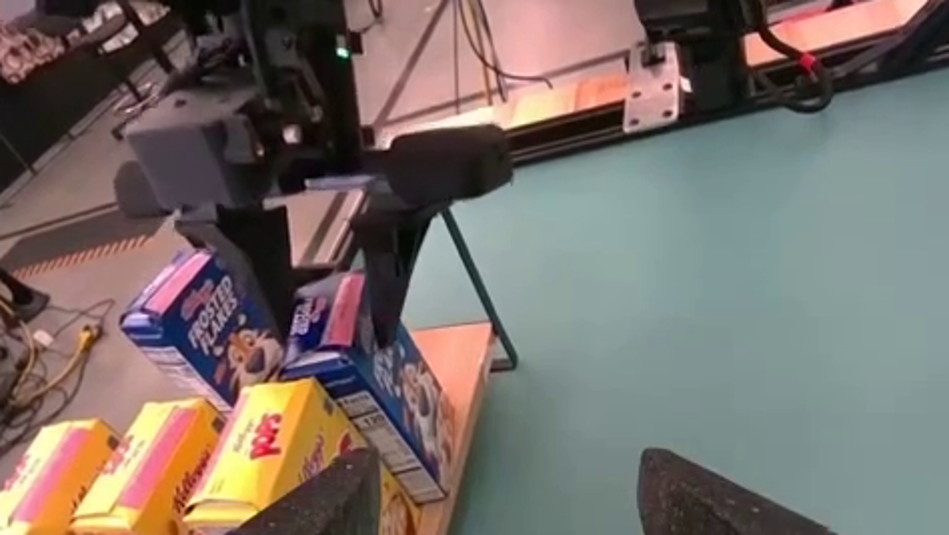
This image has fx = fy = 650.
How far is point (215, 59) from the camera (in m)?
0.259
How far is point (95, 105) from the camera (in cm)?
528.7
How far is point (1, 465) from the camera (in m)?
2.368
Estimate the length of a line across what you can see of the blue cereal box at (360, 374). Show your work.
True span ≈ 13.7 cm
Edges: (296, 292), (448, 486)
Apparent span = sqrt((448 - 296)^2 + (486 - 292)^2) = 246 px
